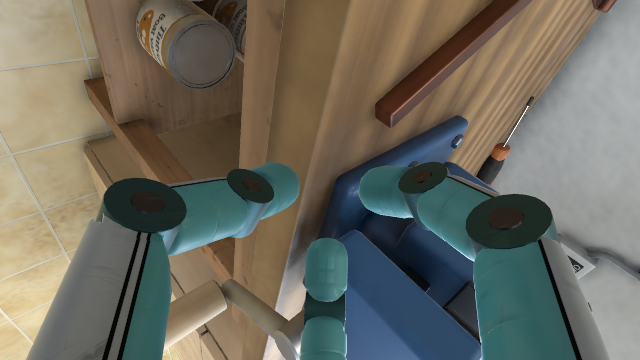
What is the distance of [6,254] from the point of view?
3.341ft

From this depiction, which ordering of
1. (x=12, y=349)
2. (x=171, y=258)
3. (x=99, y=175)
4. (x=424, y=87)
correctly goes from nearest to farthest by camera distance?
(x=424, y=87), (x=171, y=258), (x=99, y=175), (x=12, y=349)

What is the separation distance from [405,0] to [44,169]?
113.7cm

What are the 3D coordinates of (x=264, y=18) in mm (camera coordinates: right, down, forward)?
(-37, -108, 223)

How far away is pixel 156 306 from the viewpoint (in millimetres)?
63

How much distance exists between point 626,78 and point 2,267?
5.301 feet

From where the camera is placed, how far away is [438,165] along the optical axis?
0.362 ft

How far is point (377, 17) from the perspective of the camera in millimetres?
146

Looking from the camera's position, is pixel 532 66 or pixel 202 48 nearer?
pixel 532 66

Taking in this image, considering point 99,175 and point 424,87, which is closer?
point 424,87

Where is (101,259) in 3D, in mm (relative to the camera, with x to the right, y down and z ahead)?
(-41, 15, 63)

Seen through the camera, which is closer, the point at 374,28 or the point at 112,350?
the point at 112,350

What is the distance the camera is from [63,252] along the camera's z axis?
1156 millimetres

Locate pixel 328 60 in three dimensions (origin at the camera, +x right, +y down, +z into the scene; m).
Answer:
(0.004, -0.053, 0.148)

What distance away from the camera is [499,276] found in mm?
66

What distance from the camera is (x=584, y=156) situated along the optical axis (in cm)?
59.7

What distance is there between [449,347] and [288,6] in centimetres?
18.0

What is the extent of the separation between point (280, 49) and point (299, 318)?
155mm

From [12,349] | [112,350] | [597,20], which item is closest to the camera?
[112,350]

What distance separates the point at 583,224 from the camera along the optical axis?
638mm

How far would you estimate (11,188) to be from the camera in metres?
0.911

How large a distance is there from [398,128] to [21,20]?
0.900 m

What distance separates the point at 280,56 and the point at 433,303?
0.153 metres
